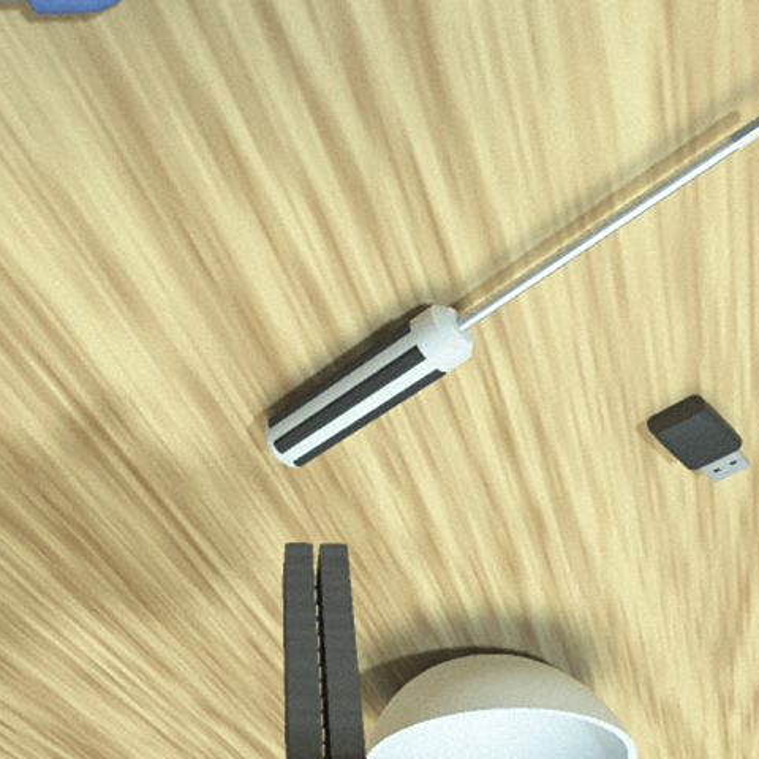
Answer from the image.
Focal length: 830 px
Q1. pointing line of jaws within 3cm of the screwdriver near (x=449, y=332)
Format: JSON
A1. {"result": false}

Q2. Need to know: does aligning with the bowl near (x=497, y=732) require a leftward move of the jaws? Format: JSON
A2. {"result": false}

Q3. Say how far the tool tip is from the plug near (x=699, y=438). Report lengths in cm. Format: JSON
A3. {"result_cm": 17.5}

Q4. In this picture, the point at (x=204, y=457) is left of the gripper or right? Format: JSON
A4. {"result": "left"}

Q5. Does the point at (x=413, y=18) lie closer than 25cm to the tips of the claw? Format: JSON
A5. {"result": true}

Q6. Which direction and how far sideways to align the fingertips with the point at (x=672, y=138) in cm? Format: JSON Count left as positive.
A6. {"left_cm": -8.6}

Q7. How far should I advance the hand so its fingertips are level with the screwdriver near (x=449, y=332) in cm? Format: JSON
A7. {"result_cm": 9.1}

